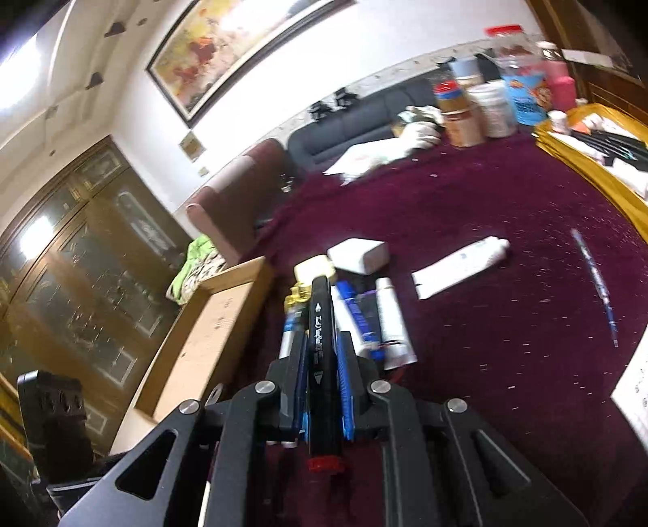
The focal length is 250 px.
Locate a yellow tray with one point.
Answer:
[587, 158]

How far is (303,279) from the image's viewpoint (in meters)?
0.327

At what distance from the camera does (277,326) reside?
312mm

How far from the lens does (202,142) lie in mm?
2074

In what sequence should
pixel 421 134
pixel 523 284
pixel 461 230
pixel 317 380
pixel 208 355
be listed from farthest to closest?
pixel 421 134, pixel 208 355, pixel 461 230, pixel 523 284, pixel 317 380

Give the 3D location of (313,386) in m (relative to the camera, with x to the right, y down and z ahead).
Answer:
(-0.004, 0.049, 0.099)

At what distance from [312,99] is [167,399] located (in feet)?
6.396

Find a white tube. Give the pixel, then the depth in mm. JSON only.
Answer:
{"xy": [462, 264], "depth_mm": 216}

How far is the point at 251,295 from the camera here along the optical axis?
341mm

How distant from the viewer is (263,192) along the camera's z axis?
5.416ft

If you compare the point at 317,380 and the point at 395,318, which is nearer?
the point at 317,380

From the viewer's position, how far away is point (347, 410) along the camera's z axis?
0.232 ft

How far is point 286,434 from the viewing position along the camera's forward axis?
0.212 ft

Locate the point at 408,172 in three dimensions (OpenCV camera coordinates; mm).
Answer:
(161, -188, 426)

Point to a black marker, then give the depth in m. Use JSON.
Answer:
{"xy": [322, 365], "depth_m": 0.108}

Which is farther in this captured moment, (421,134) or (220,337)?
(421,134)

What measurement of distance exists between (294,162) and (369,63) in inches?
36.83

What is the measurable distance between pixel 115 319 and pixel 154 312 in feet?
1.850

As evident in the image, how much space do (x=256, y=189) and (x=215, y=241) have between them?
1.486 feet

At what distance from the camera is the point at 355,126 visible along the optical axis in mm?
1385
